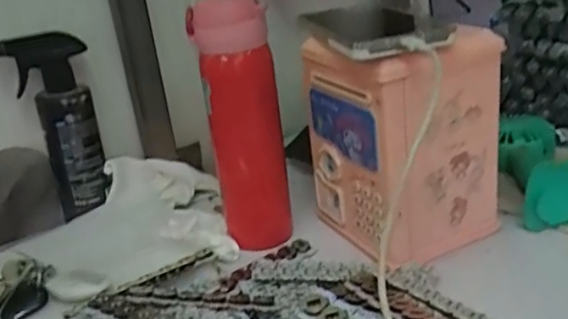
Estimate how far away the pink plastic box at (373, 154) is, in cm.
52.8
